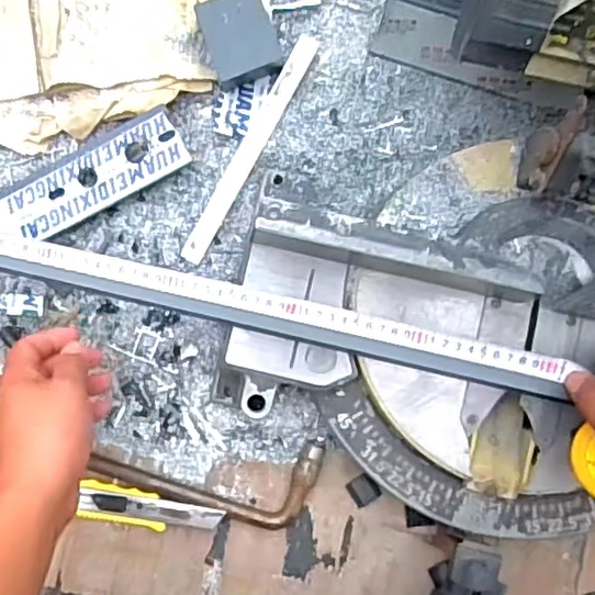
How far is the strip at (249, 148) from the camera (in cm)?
64.5
